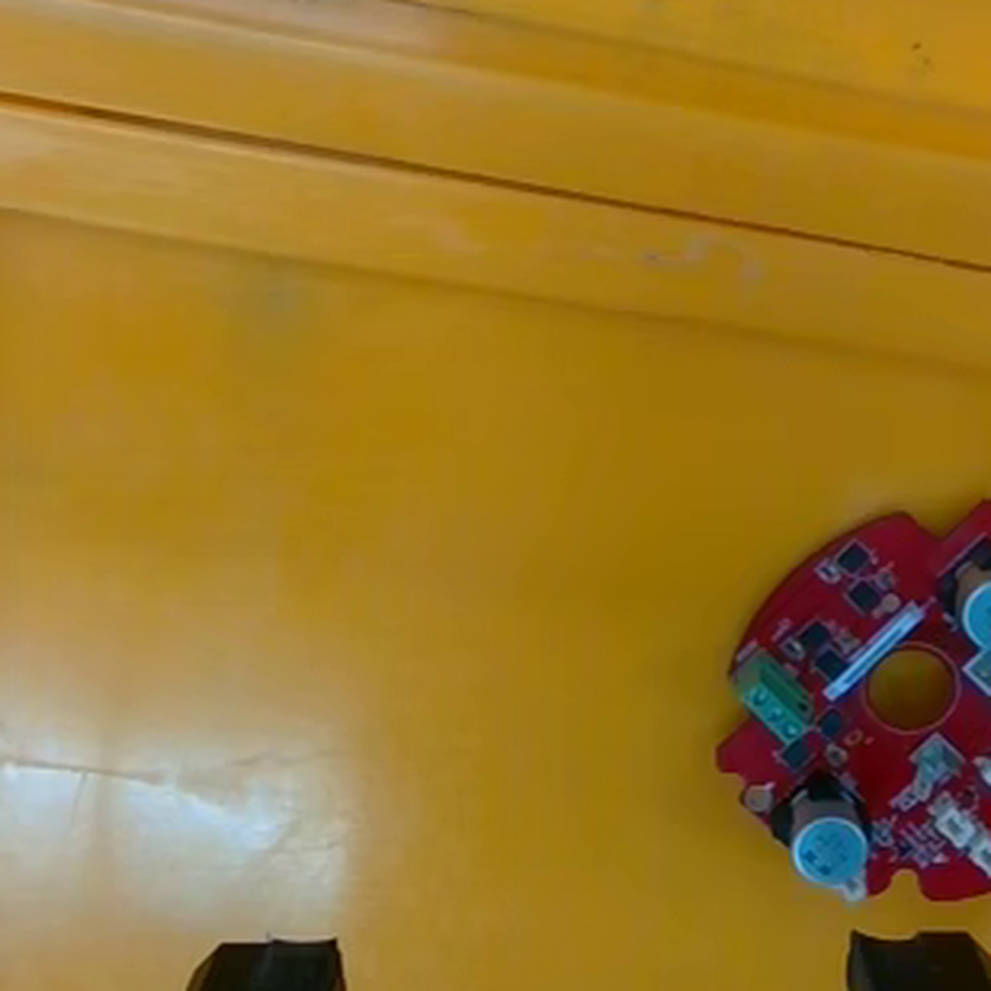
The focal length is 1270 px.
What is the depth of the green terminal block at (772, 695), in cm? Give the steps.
Real span ≈ 1.9 cm
Opposite edges: (742, 665), (805, 728)
Span in the image = sqrt((805 - 742)^2 + (728 - 665)^2) = 89 px
Depth = focal length * real span / span in the image = 1270 * 1.9 / 89 = 27.1 cm
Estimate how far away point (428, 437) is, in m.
0.259
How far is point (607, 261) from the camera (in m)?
0.184
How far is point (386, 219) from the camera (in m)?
0.180
